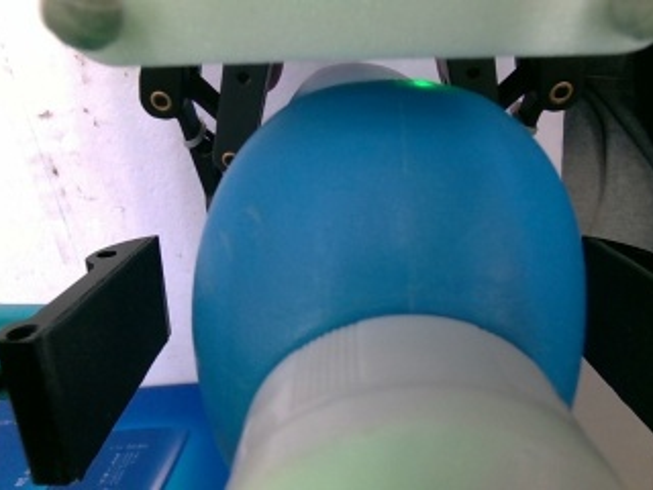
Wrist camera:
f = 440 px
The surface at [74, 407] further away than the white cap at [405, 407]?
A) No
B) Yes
B) Yes
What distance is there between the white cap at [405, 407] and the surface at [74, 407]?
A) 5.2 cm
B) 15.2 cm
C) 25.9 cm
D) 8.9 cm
A) 5.2 cm
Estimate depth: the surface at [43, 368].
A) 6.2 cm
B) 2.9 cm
A) 6.2 cm
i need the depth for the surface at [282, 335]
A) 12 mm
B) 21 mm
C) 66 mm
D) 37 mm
C) 66 mm
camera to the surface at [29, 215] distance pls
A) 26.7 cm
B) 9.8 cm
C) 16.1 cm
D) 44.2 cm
A) 26.7 cm
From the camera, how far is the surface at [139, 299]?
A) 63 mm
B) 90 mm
B) 90 mm
